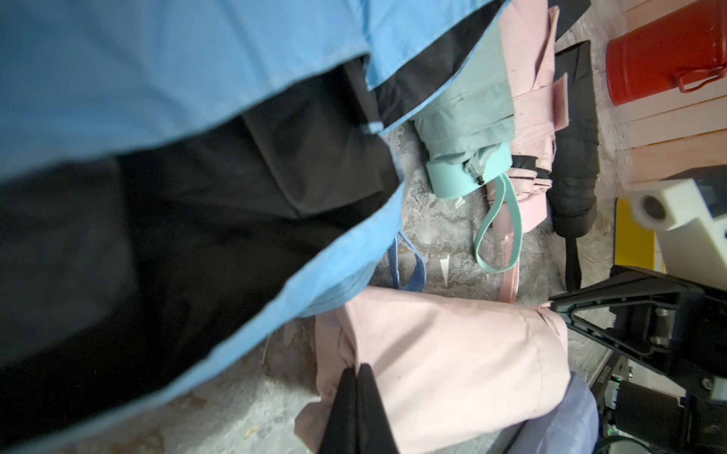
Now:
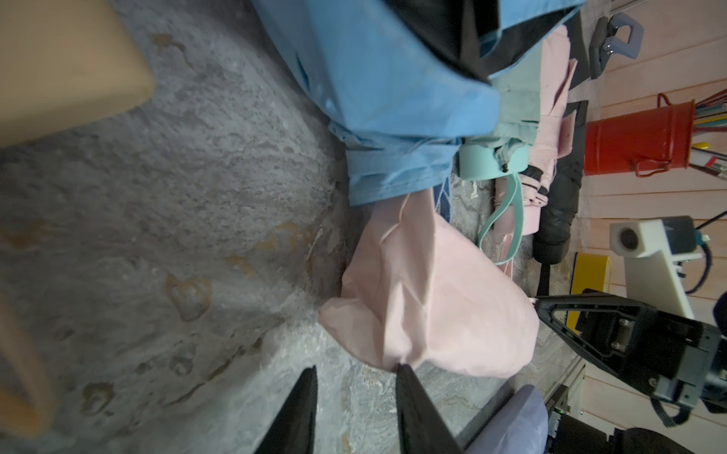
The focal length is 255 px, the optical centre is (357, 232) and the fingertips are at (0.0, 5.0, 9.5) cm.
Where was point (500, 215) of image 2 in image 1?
[495, 215]
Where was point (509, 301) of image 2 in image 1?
[507, 347]
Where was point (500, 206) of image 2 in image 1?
[494, 205]
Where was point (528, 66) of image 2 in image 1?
[485, 55]
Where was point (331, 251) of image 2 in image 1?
[290, 342]
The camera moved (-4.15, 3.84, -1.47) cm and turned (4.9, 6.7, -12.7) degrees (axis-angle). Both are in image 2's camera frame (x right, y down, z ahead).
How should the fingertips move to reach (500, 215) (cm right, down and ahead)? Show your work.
Same point in image 1: (495, 215)
Lens distortion: small
With the camera's turn undone = (495, 215) rotated by (-4.9, -6.7, 12.7) degrees = (457, 263)
Parallax in y = 263 - 215 = 48 px
Pixels from centre = 263 - 232 = 31 px
Depth = (focal length * move down - pixels from centre * move ahead) / parallax = (255 * 3.84 - 31 * (-1.47)) / 48 = (979.2 - (-45.57)) / 48 = 1024.77 / 48 = 21.3 cm
Right of the camera = (x - centre x) * depth / focal length = (500 - 357) * 21.3 / 255 = 11.9 cm
Down from the camera = (y - centre y) * depth / focal length = (215 - 232) * 21.3 / 255 = -1.4 cm
Offset = (right, down, depth) - fingertips = (11.9, -1.4, 21.3) - (0.0, 5.0, 9.5) = (11.9, -6.4, 11.8) cm
If I closed now, would that point be between the fingertips? no
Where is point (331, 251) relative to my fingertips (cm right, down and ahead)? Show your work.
Same point in image 1: (290, 342)
Lens distortion: small
With the camera's turn undone = (290, 342) rotated by (-4.9, -6.7, 12.7) degrees = (226, 352)
Parallax in x = 226 - 331 = -105 px
Pixels from centre = 226 - 357 = -131 px
Depth = (focal length * move right - pixels from centre * move ahead) / parallax = (255 * (-4.15) - (-131) * (-1.47)) / (-105) = (-1058.25 - 192.57) / (-105) = -1250.82 / (-105) = 11.9 cm
Right of the camera = (x - centre x) * depth / focal length = (331 - 357) * 11.9 / 255 = -1.2 cm
Down from the camera = (y - centre y) * depth / focal length = (251 - 232) * 11.9 / 255 = 0.9 cm
Offset = (right, down, depth) - fingertips = (-1.2, 0.9, 11.9) - (0.0, 5.0, 9.5) = (-1.2, -4.1, 2.4) cm
If I closed now, would that point be between the fingertips? no
